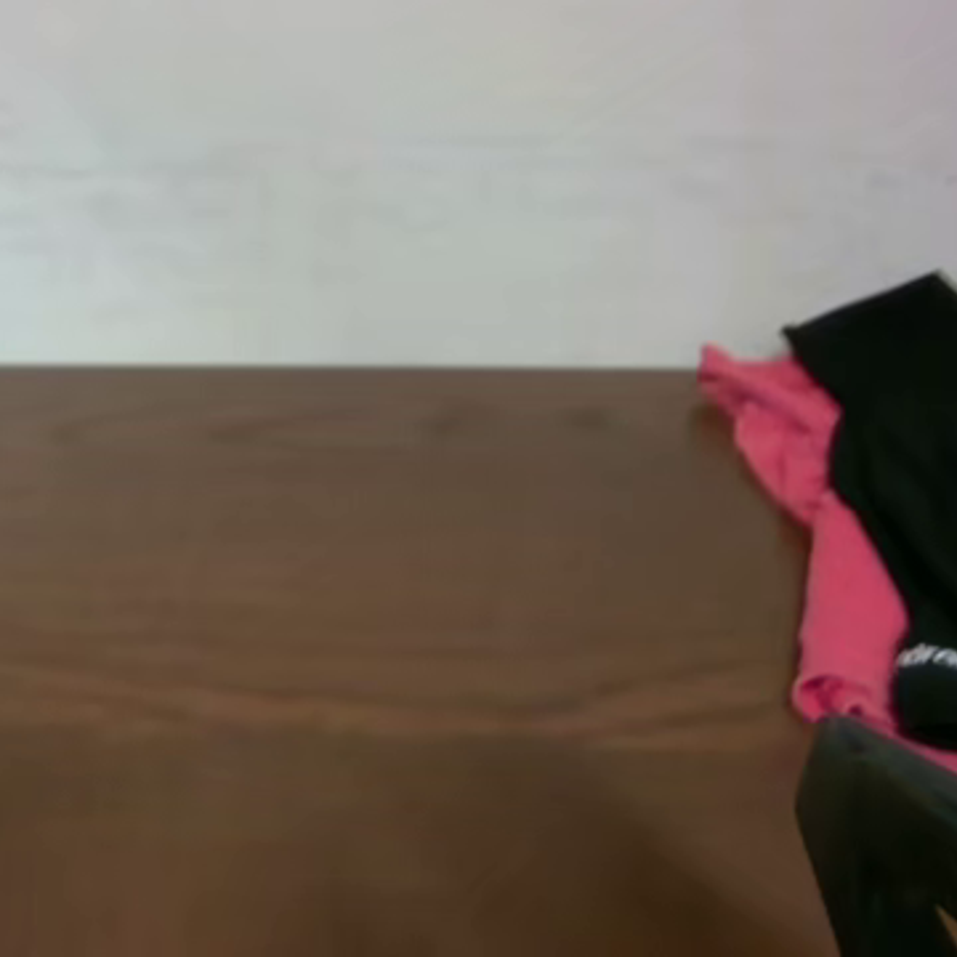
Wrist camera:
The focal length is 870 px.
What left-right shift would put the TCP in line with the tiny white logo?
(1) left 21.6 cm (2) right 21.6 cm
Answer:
(2)
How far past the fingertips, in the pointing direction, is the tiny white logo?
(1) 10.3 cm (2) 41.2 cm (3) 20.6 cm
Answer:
(3)
